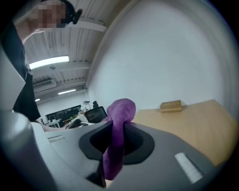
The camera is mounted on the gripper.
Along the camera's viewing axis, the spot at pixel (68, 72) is 2.20 meters out.
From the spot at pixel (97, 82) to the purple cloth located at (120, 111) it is 2.09 meters.
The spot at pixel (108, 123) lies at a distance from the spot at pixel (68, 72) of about 3.52 meters.
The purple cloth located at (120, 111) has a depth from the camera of 0.10 meters.
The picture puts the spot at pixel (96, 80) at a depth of 2.01 meters.
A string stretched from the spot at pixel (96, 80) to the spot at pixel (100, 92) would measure 0.51 meters.
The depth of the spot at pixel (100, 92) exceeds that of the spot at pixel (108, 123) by 1.90 meters.
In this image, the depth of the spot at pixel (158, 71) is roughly 0.56 meters.
